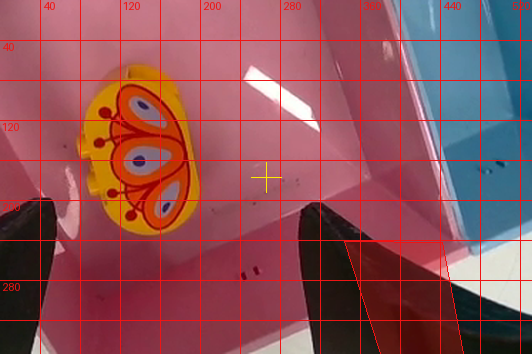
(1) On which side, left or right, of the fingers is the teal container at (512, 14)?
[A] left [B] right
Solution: B
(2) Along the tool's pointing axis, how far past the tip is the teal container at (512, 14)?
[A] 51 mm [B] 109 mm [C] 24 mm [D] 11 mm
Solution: B
